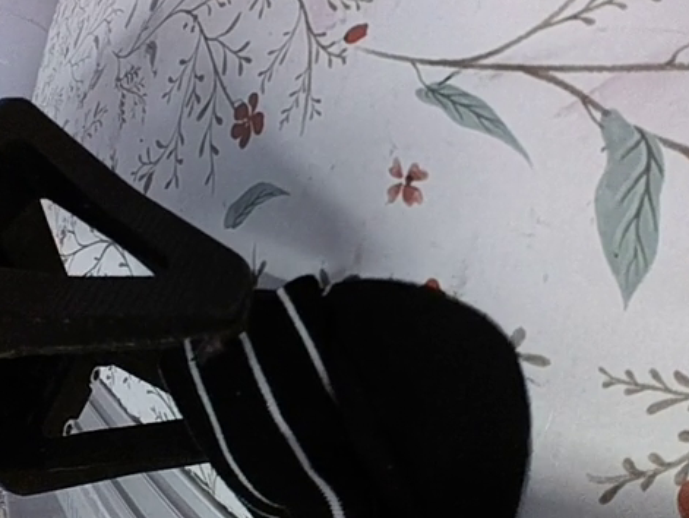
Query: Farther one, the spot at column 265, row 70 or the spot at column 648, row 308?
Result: spot at column 265, row 70
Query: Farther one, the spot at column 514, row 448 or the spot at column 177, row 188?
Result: spot at column 177, row 188
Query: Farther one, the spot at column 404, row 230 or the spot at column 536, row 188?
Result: spot at column 404, row 230
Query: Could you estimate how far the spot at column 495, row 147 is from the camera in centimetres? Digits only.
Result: 8.8
